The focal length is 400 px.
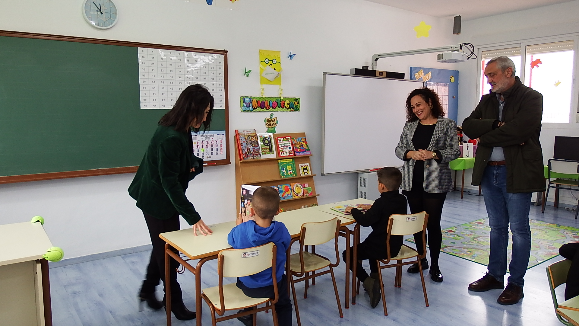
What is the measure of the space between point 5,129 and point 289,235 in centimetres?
244

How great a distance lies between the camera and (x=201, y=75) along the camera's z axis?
3.90 metres

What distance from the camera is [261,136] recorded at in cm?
439

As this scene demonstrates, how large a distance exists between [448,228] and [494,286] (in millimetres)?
1735

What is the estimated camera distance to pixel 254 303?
1.95 metres

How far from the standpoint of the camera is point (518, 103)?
259 cm

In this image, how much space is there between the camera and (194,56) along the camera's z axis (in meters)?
3.83

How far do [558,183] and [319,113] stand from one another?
3.37m

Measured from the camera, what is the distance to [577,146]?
5277 mm

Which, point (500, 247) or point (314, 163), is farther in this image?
point (314, 163)

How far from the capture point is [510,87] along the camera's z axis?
262cm

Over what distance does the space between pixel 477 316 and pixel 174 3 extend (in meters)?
3.54

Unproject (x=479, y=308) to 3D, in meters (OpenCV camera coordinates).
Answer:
(1.26, 0.97, 2.64)

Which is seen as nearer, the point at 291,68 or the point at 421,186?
the point at 421,186

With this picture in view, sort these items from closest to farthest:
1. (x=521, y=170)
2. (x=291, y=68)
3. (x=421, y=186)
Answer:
(x=521, y=170) → (x=421, y=186) → (x=291, y=68)

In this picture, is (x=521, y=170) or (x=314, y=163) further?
(x=314, y=163)

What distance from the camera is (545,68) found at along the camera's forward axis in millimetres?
5875

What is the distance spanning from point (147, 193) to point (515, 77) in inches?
95.5

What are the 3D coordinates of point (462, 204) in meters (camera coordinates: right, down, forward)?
(2.52, 0.61, 5.83)

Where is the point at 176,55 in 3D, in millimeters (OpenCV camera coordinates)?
(-1055, -1001, 3729)

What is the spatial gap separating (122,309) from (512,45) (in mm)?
6356

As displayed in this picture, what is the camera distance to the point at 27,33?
3.04 metres

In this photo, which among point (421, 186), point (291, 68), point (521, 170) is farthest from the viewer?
point (291, 68)
